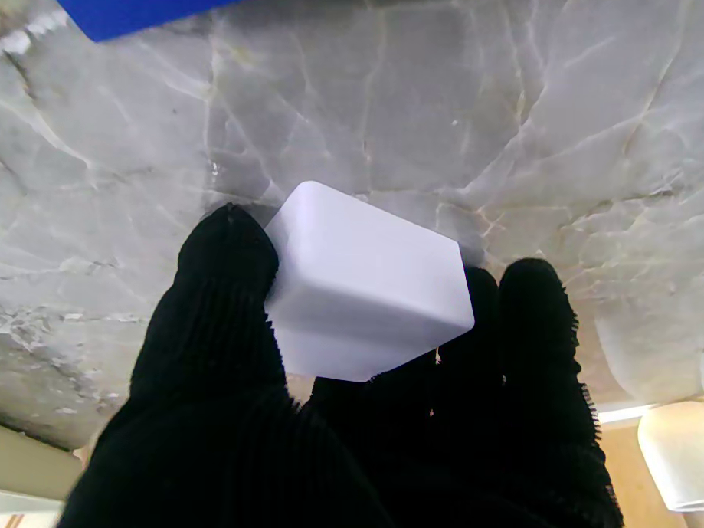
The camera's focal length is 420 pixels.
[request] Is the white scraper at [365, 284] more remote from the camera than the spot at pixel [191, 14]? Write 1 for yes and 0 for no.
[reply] 1
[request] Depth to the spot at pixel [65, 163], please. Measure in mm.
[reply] Somewhere near 101 mm.
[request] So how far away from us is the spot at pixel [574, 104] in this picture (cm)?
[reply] Looks like 9 cm.
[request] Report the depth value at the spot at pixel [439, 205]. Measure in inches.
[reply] 5 in, roughly.
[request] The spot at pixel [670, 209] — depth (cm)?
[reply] I'd say 12 cm.
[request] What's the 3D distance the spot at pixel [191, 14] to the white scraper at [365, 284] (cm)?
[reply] Estimated: 6 cm.
